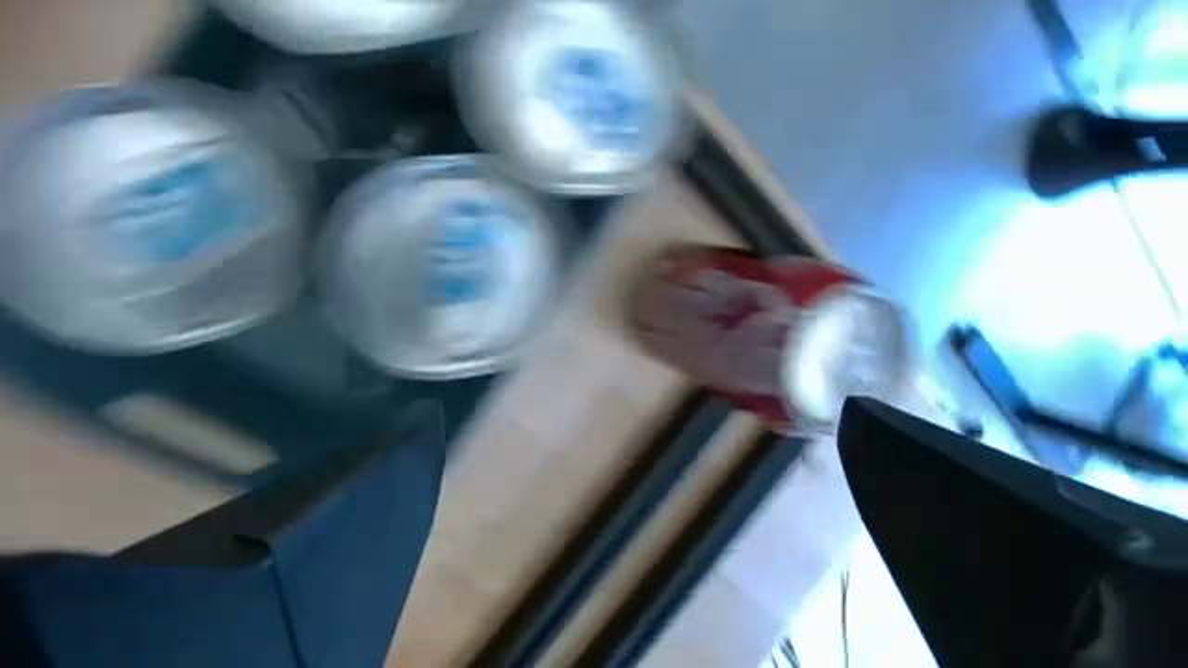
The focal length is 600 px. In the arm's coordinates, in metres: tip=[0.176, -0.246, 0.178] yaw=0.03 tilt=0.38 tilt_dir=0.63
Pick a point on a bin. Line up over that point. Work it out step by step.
Bin: at (297, 381)
Going straight down, the gripper lands at: (496, 316)
Error right in the picture ~ -0.087 m
Error up in the picture ~ -0.024 m
Picture right, in the arm's axes = (cos(yaw), sin(yaw)) = (cos(0.03), sin(0.03)) = (1.000, 0.030)
Picture up, in the arm's axes = (-sin(yaw), cos(yaw)) = (-0.030, 1.000)
Move = error right * picture right + error up * picture up = -0.087 * (1.000, 0.030) + (-0.024) * (-0.030, 1.000) = (-0.086, -0.027) m
Goal = tip + move = (0.176, -0.246) + (-0.086, -0.027) = (0.090, -0.273) m
Distance to move = sqrt((-0.086)**2 + (-0.027)**2) = 0.090 m
Lined up already (within 0.02 m)? 0.090 >= 0.02, so no
